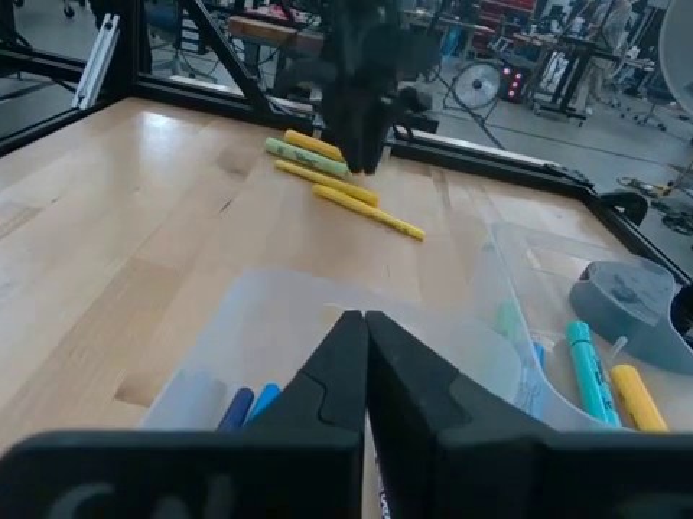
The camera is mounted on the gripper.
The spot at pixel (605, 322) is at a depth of 40.5 centimeters.
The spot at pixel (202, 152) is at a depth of 57.2 centimeters.
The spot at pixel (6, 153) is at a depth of 45.7 centimeters.
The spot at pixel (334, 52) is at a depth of 43.6 centimeters.
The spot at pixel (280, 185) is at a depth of 54.2 centimeters.
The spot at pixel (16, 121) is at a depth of 52.0 centimeters.
